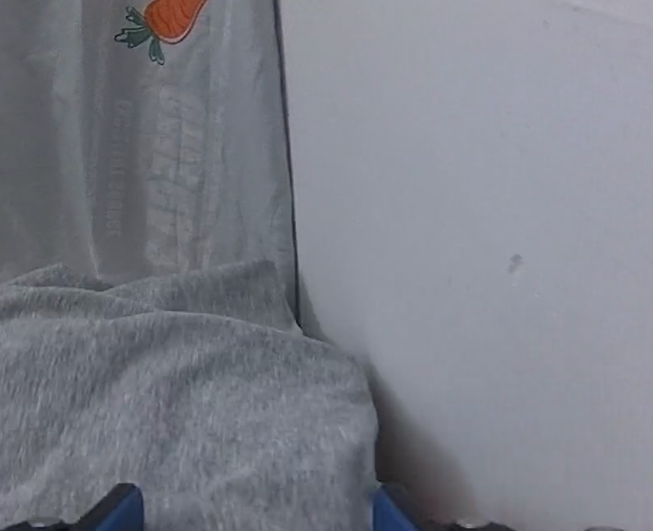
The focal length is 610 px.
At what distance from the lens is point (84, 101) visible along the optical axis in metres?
0.298

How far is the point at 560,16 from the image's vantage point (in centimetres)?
11.1

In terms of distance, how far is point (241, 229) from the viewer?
31.8 cm

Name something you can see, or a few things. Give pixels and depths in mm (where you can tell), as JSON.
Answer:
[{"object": "grey garment", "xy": [120, 424]}, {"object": "plain white wall", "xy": [619, 145], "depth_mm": 105}]

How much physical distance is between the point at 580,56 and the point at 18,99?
0.936ft

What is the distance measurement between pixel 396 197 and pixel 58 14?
0.207 meters

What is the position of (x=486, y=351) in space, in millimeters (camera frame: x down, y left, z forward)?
(22, -44, 161)

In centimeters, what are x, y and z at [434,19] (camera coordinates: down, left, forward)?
(-6.7, -3.0, 15.4)

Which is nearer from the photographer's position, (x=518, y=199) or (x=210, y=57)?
(x=518, y=199)

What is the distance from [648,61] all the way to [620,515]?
0.301ft

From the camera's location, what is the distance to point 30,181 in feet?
1.030

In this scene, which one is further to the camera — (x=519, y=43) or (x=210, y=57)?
(x=210, y=57)

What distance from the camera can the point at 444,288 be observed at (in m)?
0.178

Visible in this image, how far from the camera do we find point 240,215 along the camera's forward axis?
31.3 cm

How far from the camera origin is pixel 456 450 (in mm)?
183

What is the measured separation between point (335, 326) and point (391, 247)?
7.3 centimetres

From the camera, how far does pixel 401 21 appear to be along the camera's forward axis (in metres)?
0.170
